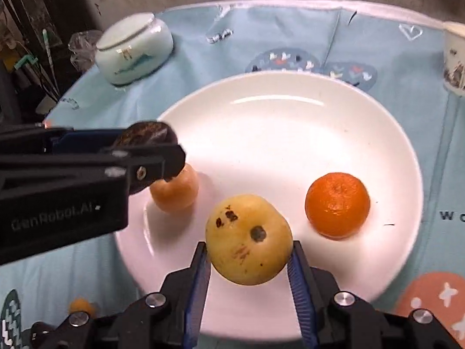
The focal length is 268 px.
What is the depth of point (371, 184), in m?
0.20
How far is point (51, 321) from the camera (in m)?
0.18
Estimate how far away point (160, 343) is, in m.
0.06
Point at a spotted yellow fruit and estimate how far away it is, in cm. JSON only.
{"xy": [248, 245], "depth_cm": 9.7}
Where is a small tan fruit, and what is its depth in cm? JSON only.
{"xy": [175, 193], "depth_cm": 20.5}
